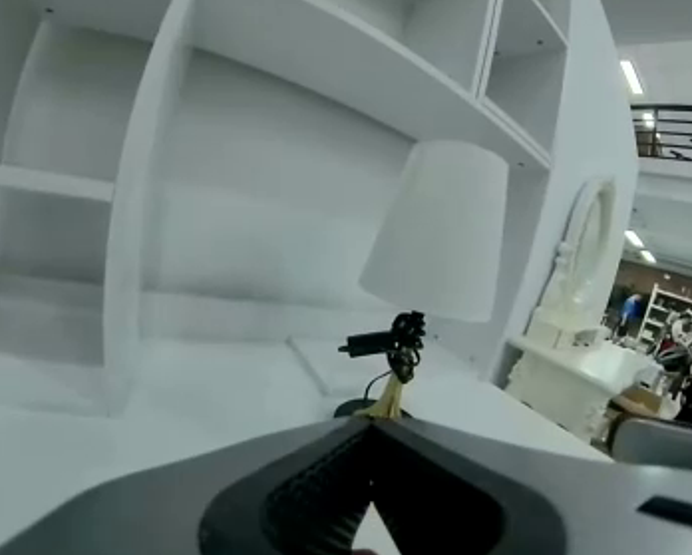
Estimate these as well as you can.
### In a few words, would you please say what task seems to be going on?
Possibly reaching for a table lamp

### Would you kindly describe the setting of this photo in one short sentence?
It is a white desk with built-in shelves inside a large indoor space.

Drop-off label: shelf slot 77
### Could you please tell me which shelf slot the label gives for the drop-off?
The label gives shelf slot 77.

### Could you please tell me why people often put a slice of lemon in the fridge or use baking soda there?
People do it to help reduce unpleasant smells.

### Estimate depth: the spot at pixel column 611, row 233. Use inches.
56.4

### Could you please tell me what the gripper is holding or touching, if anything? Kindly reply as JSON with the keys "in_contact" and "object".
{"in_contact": null, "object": "unclear; the gripper's tips are by the base of the object ahead, but contact can't be confirmed"}

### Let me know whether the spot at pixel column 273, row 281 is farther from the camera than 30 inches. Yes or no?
No

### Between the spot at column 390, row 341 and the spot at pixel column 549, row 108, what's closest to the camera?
spot at column 390, row 341

